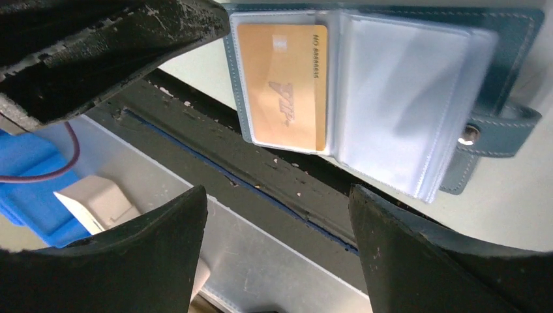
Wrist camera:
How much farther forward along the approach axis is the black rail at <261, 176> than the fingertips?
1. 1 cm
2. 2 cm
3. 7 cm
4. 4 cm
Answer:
3
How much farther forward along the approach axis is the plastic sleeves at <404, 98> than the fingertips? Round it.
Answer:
3 cm
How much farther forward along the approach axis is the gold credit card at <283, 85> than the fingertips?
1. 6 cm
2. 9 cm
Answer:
1
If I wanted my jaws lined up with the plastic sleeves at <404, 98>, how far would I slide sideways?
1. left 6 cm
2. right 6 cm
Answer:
2
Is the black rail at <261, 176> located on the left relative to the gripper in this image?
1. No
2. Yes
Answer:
2
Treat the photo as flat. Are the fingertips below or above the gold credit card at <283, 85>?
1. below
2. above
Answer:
1
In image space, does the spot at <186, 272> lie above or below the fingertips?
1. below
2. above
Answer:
1
